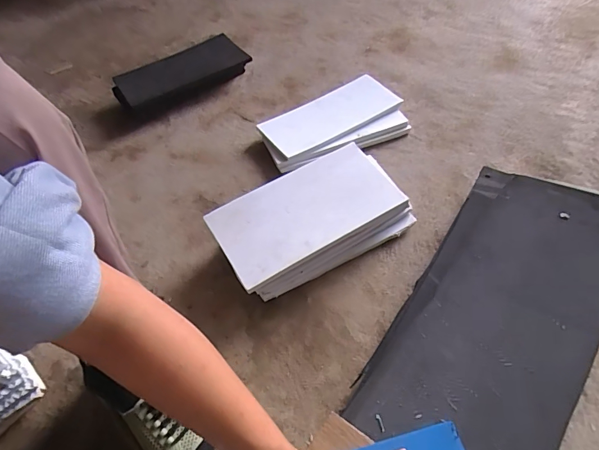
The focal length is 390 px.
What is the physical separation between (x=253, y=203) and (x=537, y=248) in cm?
41.8

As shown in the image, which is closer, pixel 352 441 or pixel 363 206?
pixel 352 441

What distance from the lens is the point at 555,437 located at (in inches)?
16.09

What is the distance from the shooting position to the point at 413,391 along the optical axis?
45.0 centimetres

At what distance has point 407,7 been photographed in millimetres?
1101

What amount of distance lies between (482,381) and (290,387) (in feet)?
0.799

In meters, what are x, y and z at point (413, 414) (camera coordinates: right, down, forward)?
(0.128, 0.213, 0.436)

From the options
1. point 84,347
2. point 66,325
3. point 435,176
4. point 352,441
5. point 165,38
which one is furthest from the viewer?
point 165,38

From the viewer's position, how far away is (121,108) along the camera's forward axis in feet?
2.830

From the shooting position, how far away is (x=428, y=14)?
105.7 centimetres

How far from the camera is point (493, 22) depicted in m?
1.009

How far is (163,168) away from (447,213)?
0.542 metres

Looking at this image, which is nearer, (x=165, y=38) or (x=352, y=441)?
(x=352, y=441)

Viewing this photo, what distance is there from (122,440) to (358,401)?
1.034 ft

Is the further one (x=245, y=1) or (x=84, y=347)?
(x=245, y=1)

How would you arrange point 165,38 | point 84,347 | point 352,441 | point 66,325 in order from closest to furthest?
point 66,325 < point 84,347 < point 352,441 < point 165,38

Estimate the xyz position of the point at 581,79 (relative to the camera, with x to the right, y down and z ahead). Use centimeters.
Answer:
(62.6, -32.4, 86.4)

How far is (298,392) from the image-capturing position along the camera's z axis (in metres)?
0.529

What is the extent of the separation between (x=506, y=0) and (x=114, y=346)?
131.1 cm

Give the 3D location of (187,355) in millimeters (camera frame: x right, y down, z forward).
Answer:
(-75, 88, 262)

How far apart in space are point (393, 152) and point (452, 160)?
0.113 meters

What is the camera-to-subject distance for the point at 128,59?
100.1 cm

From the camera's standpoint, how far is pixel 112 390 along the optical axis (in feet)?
1.479
